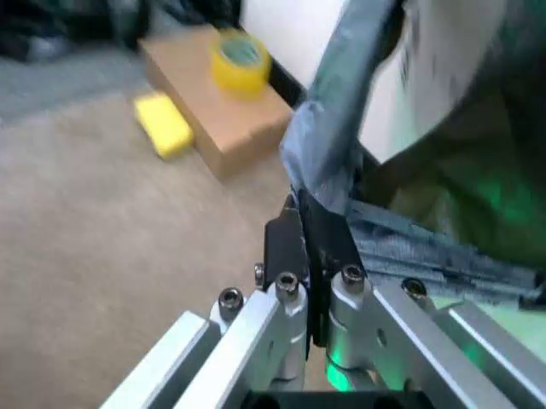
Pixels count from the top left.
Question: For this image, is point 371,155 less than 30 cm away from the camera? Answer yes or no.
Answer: no

